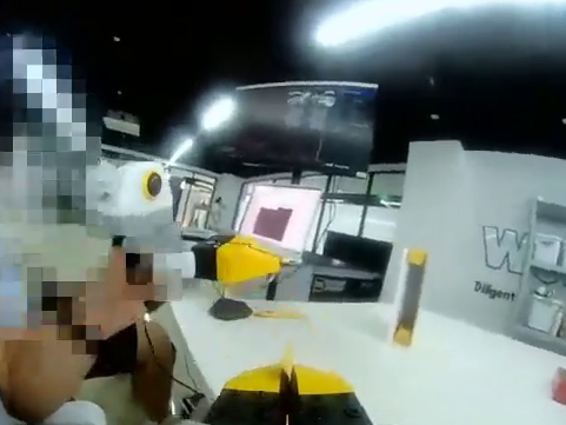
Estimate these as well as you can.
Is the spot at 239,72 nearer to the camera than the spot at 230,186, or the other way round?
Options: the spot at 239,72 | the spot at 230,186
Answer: the spot at 239,72
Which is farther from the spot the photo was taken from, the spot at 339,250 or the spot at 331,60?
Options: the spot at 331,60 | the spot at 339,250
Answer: the spot at 339,250
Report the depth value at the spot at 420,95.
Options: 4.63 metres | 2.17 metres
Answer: 2.17 metres
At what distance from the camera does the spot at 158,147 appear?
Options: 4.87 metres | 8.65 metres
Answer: 4.87 metres
